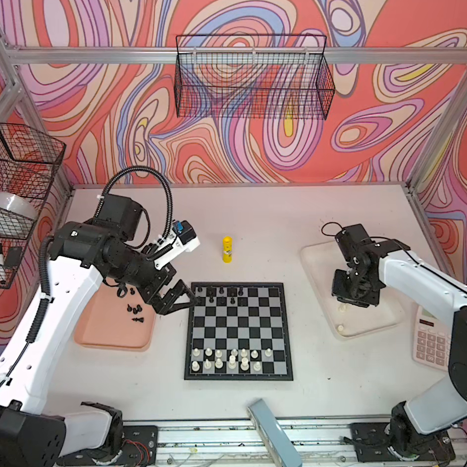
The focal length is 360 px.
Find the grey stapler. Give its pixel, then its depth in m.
(282, 450), 0.695 m
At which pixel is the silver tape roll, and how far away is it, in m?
(12, 203), 0.753 m
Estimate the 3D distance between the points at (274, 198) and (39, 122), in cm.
76.9
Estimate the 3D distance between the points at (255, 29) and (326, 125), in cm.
37.2
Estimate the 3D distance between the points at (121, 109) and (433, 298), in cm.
91.5
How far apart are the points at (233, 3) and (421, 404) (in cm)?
91.8
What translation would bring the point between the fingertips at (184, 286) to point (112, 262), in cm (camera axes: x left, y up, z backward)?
8.1, 7.1, 19.3
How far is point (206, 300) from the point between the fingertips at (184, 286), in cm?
24.4
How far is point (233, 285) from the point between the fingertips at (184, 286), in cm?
27.1
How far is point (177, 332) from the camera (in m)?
0.92
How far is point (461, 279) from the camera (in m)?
1.04
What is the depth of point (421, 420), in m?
0.63
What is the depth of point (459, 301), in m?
0.50
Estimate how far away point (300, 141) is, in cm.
115.7
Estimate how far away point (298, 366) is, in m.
0.86
